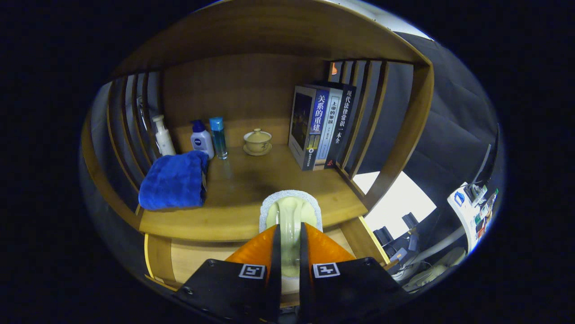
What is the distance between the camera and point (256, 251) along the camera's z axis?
0.274 feet

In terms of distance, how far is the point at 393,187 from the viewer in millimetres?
522

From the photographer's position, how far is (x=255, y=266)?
0.061 meters

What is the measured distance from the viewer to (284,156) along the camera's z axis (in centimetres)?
46.5

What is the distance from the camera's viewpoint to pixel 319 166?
16.09 inches

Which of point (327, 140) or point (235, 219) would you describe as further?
point (327, 140)

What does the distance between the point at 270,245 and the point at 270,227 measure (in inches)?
1.27

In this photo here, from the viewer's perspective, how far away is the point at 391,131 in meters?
0.966

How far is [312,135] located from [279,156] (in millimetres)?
157

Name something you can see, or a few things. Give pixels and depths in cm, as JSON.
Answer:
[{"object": "saucer", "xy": [263, 152], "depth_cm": 46.0}, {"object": "blue cap", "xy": [216, 124], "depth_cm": 35.4}]

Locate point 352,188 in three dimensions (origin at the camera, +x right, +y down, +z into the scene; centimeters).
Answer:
(15.6, 7.6, 34.2)

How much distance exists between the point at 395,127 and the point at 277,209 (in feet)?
4.016

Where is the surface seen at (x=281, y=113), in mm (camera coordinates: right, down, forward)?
(-35, -194, 471)

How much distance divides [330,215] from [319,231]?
0.583 feet

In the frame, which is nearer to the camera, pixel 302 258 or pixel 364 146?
pixel 302 258

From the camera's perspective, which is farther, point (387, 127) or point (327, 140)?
point (387, 127)

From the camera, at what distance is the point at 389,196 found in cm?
47.8

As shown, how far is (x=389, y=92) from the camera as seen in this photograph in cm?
82.4
